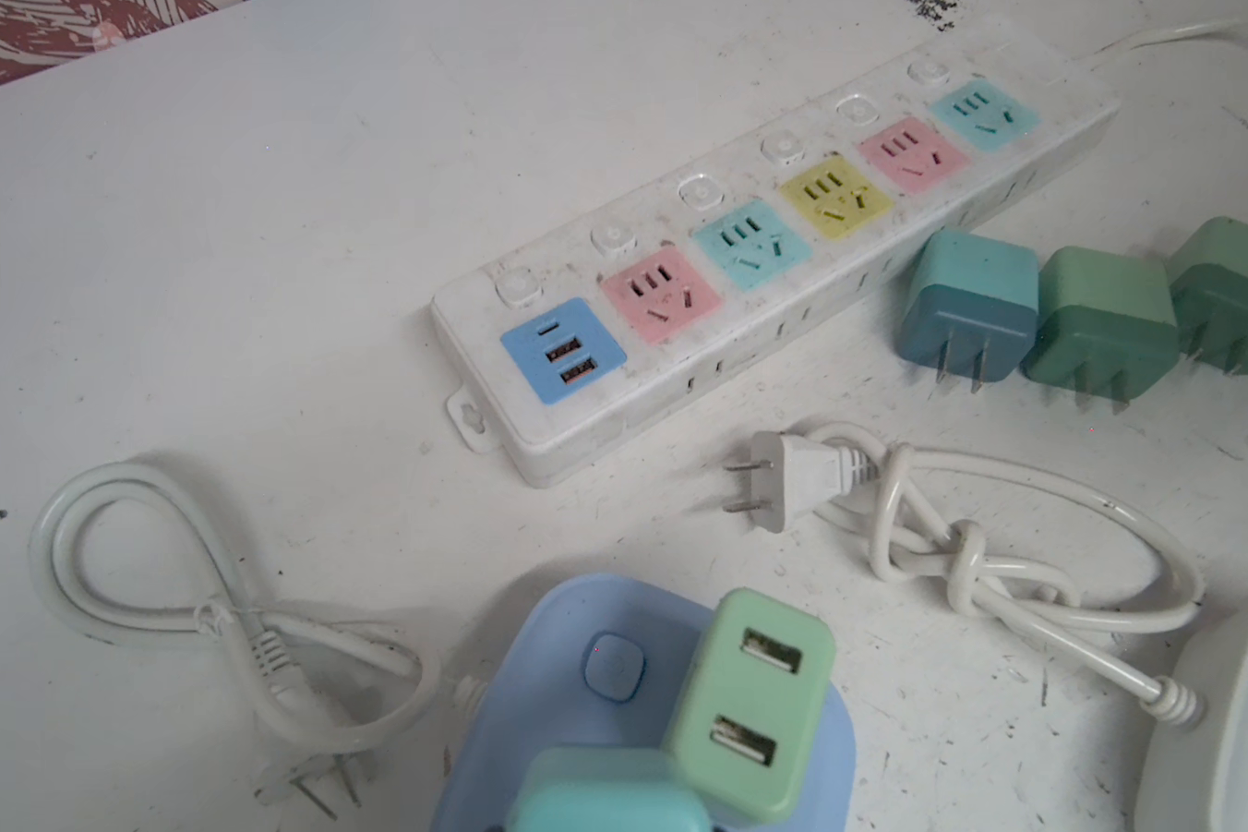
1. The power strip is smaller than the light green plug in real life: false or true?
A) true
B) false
B
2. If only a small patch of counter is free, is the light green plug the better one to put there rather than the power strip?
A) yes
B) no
A
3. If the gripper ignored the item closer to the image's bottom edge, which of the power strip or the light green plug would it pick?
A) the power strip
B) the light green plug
A
